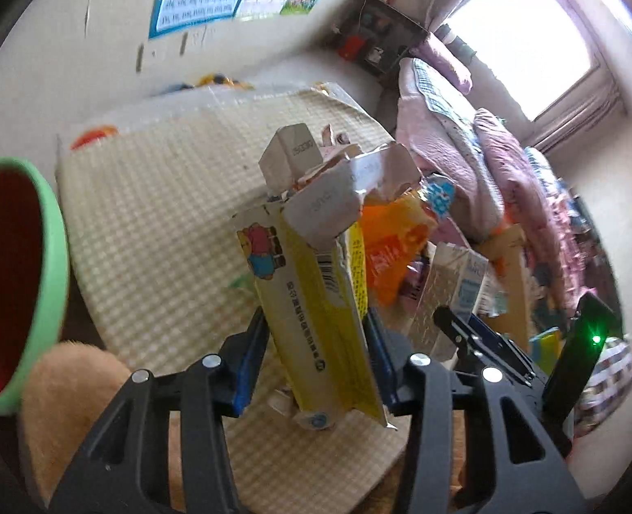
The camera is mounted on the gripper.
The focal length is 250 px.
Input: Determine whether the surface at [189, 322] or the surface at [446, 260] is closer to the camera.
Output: The surface at [189, 322]
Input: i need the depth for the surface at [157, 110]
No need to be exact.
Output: 231 mm
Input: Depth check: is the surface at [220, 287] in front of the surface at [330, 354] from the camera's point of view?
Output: No
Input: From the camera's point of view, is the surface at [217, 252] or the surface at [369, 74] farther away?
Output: The surface at [369, 74]
